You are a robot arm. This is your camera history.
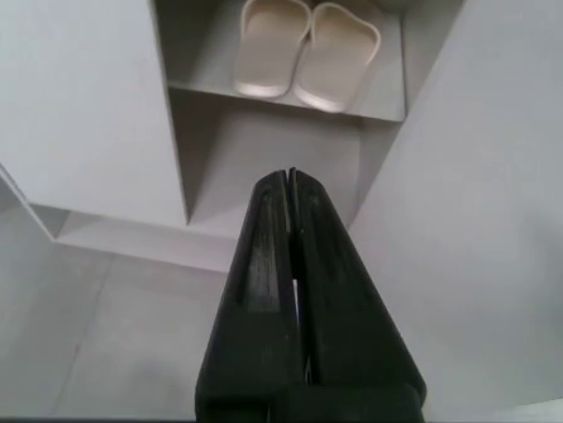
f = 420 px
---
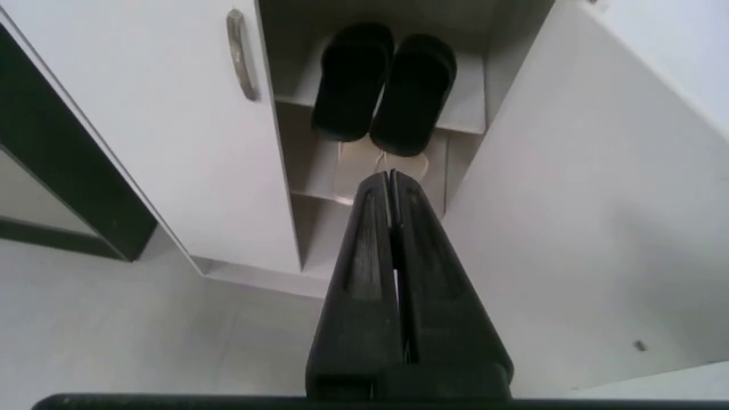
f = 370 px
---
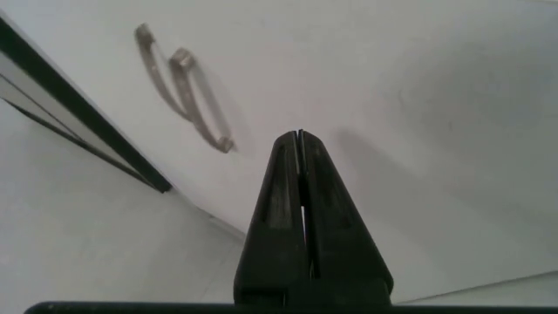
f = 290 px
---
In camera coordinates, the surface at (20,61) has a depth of fifty-two centimetres.
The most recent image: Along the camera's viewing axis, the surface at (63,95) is sixty centimetres out.
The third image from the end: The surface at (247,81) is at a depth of fifty-one centimetres.
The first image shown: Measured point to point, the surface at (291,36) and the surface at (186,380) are sixty-one centimetres apart.
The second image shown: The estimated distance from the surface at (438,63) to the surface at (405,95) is seven centimetres.
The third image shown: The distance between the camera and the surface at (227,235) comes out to ninety-one centimetres.
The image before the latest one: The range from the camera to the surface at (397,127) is fifty-one centimetres.
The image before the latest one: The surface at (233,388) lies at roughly eighty-nine centimetres from the camera.
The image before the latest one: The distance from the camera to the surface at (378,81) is fifty-four centimetres.
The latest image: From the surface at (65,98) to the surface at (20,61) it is ten centimetres.
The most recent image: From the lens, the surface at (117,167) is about one hundred nine centimetres away.
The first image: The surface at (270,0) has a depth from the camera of fifty-four centimetres.
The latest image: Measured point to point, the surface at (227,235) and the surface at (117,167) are fifty-four centimetres apart.
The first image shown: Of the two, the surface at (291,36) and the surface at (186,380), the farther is the surface at (186,380).
